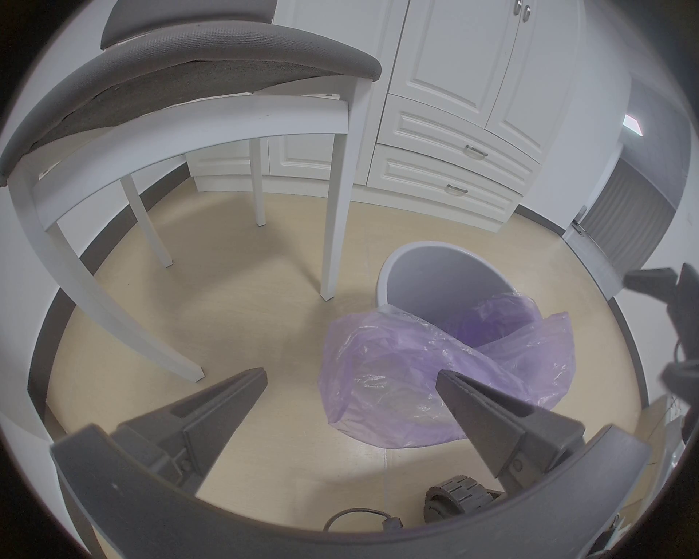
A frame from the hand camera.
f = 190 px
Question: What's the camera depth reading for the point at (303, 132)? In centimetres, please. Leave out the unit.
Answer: 15.4

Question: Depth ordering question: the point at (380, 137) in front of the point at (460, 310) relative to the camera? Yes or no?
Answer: No

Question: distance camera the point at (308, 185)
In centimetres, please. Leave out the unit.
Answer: 73.9

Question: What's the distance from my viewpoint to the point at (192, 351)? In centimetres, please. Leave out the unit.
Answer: 30.9

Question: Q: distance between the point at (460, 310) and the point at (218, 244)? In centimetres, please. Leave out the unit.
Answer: 65.7

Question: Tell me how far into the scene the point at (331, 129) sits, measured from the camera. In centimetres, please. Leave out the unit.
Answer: 17.1

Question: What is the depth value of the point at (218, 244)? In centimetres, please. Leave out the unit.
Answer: 51.2

